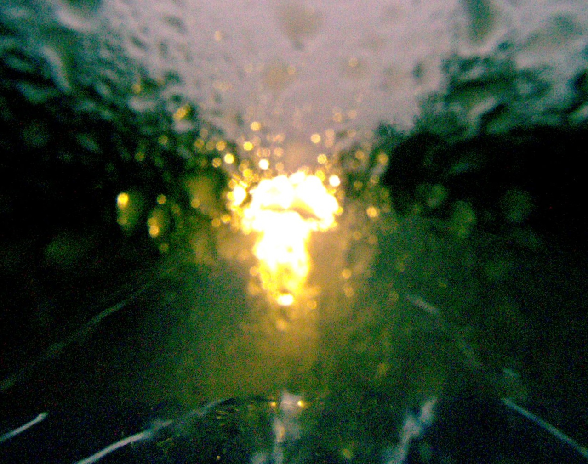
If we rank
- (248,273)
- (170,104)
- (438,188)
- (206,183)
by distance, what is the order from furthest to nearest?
(170,104), (206,183), (438,188), (248,273)

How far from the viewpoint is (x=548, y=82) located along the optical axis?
30.5 m

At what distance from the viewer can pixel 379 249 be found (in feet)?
34.0

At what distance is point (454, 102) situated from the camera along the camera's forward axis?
29459mm

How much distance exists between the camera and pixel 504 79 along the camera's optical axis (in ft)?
93.7

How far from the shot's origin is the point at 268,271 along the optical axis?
26.3ft

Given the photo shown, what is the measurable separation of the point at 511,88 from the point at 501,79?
1.30 m

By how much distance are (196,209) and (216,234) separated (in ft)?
66.3

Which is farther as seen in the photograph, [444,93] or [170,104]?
[170,104]

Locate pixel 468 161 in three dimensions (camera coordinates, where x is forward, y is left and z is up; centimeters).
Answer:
(2587, -1087, 441)

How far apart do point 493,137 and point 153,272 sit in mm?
23935

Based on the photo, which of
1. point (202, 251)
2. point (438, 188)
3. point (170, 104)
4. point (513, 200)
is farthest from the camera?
point (170, 104)

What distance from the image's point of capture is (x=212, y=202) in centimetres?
3850

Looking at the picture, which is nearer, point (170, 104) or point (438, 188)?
point (438, 188)

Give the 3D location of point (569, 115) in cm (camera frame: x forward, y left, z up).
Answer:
(1676, -1125, 476)

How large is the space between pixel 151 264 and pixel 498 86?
1245 inches

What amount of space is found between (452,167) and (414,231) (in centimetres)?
1718

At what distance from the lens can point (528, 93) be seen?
3059 cm

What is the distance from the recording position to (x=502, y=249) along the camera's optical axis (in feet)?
32.8

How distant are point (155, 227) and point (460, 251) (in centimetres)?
1978

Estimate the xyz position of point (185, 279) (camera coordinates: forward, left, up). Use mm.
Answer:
(7841, 2017, -852)

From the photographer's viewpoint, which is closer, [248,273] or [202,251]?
[248,273]

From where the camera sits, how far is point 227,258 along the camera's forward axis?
31.4 ft
